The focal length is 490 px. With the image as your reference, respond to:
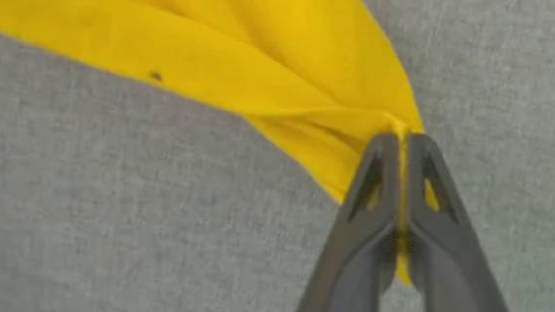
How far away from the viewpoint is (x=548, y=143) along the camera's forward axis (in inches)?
5.02

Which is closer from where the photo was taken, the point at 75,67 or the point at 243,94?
the point at 243,94

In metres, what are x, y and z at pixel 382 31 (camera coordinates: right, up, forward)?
(0.031, 0.037, 0.141)

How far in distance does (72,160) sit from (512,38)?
5.26 inches

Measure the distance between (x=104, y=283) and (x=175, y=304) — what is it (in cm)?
2.1

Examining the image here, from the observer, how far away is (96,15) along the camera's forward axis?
14.5 centimetres

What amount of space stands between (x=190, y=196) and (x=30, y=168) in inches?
1.86

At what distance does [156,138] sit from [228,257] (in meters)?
0.040

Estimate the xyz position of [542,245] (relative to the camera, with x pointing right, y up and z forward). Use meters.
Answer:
(0.075, -0.026, 0.127)

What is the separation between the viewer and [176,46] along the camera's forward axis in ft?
0.454

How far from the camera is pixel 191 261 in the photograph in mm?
148

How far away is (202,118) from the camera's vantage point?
15.0cm

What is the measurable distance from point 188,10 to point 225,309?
0.083 meters

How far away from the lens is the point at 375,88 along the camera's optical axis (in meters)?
0.129

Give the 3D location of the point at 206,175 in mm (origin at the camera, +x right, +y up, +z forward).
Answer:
(-19, -5, 149)

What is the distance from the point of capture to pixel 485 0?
135mm

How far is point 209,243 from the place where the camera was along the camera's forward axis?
14.7 cm

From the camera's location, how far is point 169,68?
14.0cm

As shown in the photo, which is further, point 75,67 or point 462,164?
point 75,67

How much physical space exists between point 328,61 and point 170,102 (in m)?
0.051

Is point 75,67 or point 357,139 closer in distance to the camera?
point 357,139
